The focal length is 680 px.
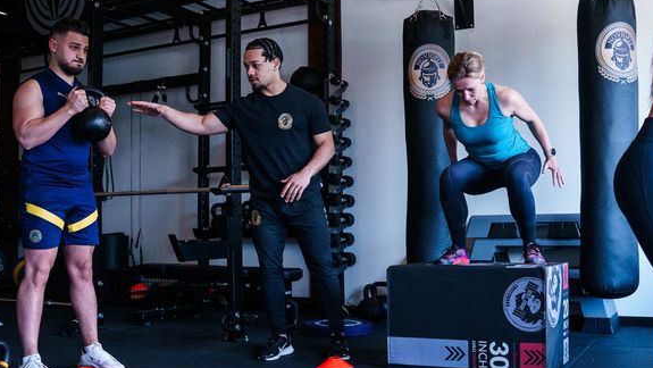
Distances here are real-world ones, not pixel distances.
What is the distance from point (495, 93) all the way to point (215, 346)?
78.7 inches

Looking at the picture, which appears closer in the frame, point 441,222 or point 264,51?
point 264,51

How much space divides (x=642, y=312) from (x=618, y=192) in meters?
2.89

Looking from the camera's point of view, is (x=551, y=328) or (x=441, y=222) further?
(x=441, y=222)

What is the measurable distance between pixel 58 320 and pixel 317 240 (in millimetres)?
2595

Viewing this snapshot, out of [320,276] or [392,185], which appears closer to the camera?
[320,276]

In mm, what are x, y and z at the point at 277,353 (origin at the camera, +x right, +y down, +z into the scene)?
(-237, 827, 3303)

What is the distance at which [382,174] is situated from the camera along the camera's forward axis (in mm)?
5461

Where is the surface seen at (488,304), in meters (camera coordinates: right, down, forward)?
(0.68, 0.50, 2.81)

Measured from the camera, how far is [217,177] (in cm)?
630

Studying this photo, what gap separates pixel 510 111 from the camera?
3.20m

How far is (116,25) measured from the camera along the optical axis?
7.29 metres

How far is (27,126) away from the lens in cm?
270

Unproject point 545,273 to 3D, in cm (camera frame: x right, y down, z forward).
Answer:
(88, 36, 271)

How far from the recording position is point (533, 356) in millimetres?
2734

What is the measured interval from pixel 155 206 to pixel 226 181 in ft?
8.81

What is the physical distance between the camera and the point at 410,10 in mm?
5416

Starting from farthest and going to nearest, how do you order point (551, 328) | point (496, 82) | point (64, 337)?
point (496, 82) → point (64, 337) → point (551, 328)

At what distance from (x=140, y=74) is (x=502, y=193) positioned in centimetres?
393

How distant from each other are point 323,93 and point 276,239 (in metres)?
2.23

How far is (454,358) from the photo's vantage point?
2.89 metres

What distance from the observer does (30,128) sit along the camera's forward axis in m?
2.70

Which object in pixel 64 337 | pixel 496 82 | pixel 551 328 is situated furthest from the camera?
pixel 496 82
